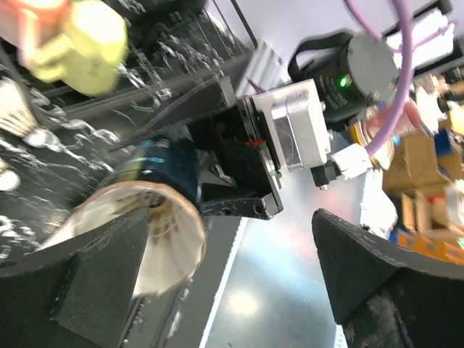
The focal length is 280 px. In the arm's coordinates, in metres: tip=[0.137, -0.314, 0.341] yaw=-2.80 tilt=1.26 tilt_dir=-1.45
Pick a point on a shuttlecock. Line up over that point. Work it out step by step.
Shuttlecock: at (10, 181)
Spot straight below the gripper: (96, 247)
Gap right in the picture ≈ -0.116 m
Gap up in the picture ≈ 0.073 m
Picture right, in the arm's axes = (cos(yaw), sin(yaw)) = (cos(-2.80), sin(-2.80)) = (-0.942, -0.335)
Picture up, in the arm's axes = (-sin(yaw), cos(yaw)) = (0.335, -0.942)
Move = gap right · picture right + gap up · picture up = -0.116 · (-0.942, -0.335) + 0.073 · (0.335, -0.942) = (0.134, -0.030) m
Goal = tip + move = (0.137, -0.314) + (0.134, -0.030) = (0.271, -0.344) m
Distance to move = √(0.134² + (-0.030)²) = 0.137 m
Lined up already (within 0.02 m)? 0.137 ≥ 0.02, so no
